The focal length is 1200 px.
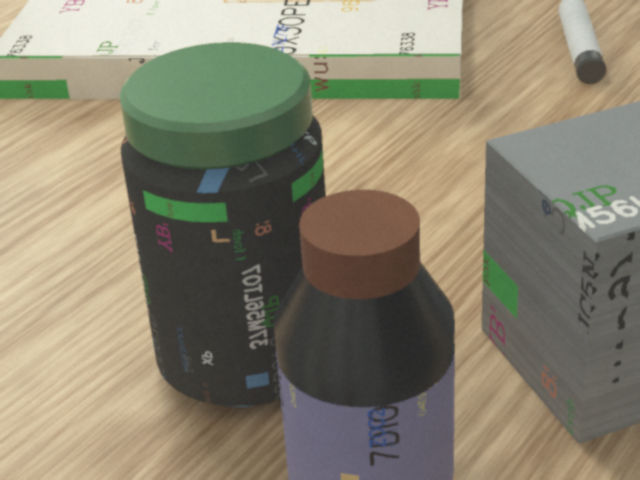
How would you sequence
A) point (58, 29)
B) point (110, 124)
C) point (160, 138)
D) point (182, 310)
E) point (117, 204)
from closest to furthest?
point (160, 138) → point (182, 310) → point (117, 204) → point (110, 124) → point (58, 29)

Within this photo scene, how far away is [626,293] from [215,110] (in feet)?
0.419

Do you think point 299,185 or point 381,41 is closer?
point 299,185

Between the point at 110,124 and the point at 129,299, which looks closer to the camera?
the point at 129,299

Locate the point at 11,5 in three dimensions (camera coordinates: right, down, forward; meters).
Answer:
(-0.176, -0.134, 0.687)

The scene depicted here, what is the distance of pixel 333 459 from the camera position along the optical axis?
31.5cm

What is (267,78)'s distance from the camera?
1.156ft

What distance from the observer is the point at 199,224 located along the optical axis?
346 mm

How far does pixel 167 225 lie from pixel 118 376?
81mm

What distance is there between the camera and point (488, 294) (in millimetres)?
404

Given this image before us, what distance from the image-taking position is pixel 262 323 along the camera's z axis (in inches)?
14.48

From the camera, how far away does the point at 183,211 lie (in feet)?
1.132

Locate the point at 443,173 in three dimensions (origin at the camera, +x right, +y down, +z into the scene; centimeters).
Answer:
(5.2, -2.8, 50.7)

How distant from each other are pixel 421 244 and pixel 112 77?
0.638 feet

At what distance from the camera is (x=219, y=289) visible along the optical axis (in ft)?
1.177

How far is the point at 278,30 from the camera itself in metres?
0.582

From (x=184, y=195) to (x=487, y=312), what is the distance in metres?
0.123

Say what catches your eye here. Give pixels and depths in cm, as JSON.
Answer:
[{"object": "bottle", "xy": [365, 347], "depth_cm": 29.6}]
